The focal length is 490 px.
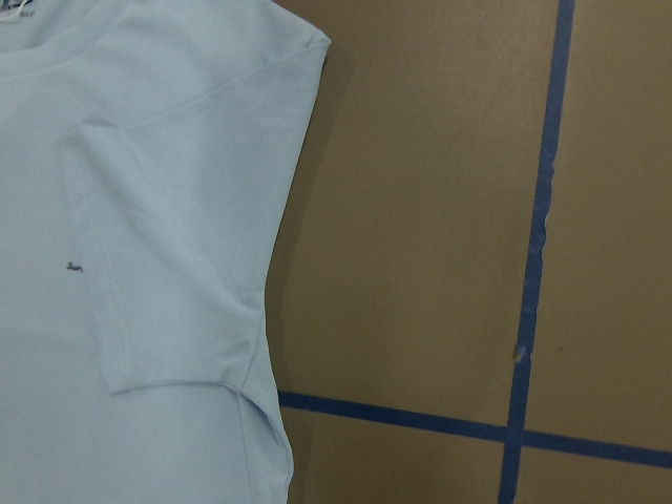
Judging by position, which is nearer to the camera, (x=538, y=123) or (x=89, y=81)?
(x=538, y=123)

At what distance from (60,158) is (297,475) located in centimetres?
26.9

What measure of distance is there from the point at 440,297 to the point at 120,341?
211 mm

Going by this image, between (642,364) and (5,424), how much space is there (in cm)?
41.1

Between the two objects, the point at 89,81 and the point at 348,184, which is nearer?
the point at 348,184

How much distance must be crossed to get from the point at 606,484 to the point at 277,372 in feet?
0.690

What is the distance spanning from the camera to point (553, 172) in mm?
307

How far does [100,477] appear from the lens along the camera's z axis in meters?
0.316

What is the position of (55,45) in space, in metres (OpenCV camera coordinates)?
(-0.203, -0.147, 0.348)

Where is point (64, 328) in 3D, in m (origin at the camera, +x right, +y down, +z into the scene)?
(-0.184, 0.052, 0.327)

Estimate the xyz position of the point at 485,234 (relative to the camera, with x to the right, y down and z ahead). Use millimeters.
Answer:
(94, -10, 308)

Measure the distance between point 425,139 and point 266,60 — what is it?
4.76 inches

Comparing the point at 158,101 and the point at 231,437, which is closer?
the point at 231,437

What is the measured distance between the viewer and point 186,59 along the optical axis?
13.26 inches

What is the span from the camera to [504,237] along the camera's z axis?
30.7 cm

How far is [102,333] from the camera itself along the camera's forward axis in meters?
0.323

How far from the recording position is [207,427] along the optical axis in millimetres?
311

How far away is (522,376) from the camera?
0.299 meters

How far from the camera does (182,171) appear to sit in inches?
12.89

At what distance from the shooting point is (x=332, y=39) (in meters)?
0.329

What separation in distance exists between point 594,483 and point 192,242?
29.0 cm
